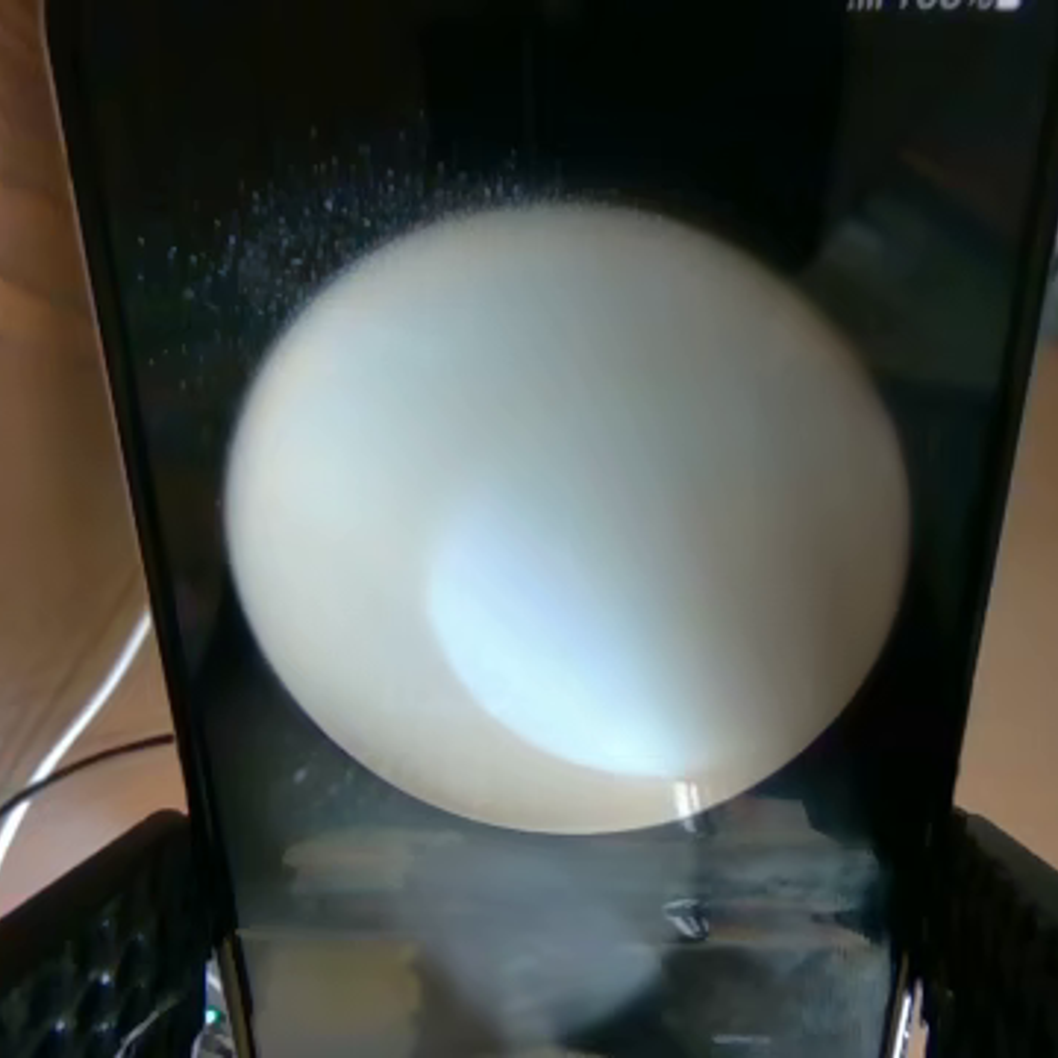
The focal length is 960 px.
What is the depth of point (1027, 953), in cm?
7.6
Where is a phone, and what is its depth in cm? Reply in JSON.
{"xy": [844, 130], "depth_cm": 6.8}
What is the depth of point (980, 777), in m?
0.814
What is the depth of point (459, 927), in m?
0.092
